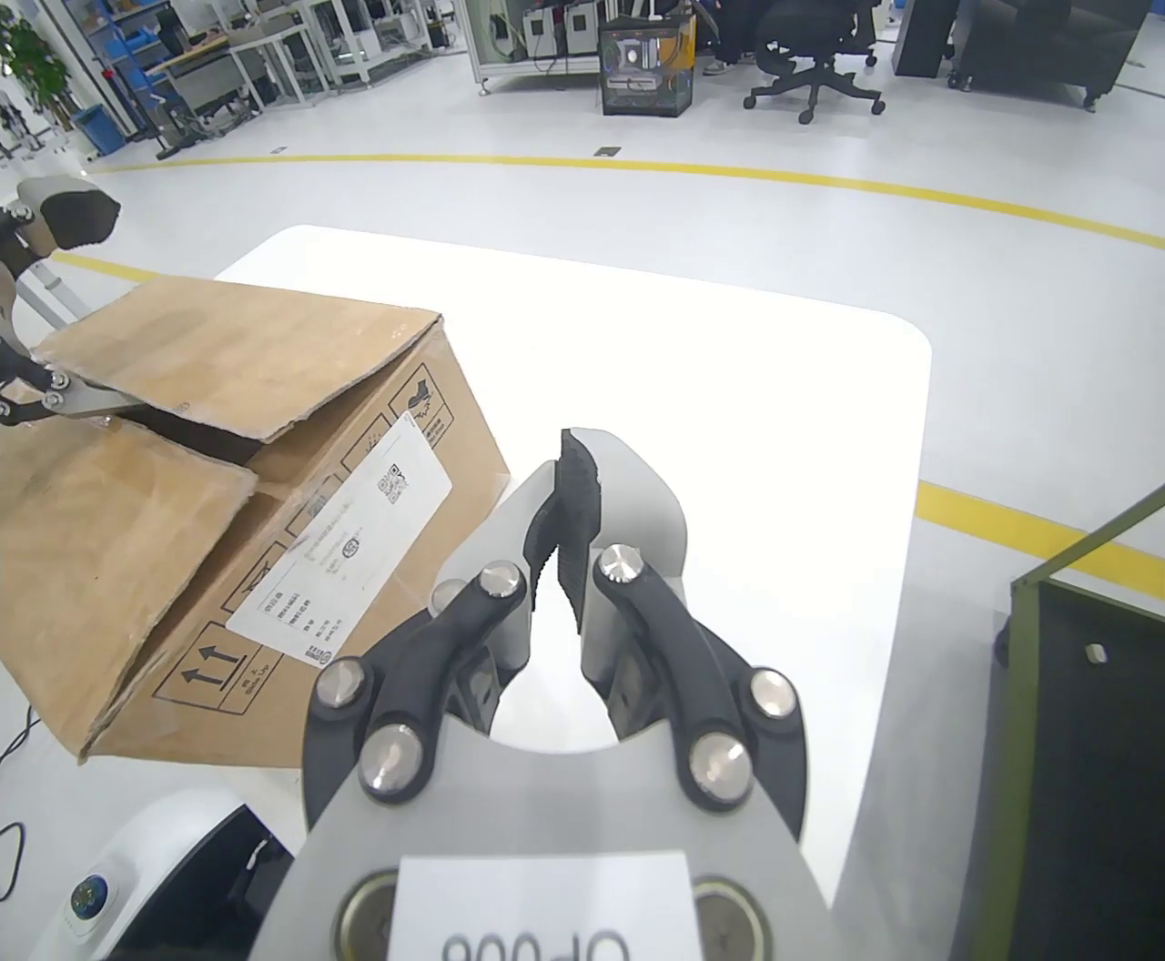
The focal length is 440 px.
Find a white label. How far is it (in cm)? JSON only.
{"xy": [317, 591], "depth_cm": 21.2}
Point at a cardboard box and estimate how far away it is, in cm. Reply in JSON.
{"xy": [131, 539], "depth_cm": 18.3}
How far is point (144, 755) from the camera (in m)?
0.155
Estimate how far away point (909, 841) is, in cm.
60.7
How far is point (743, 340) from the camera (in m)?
0.417
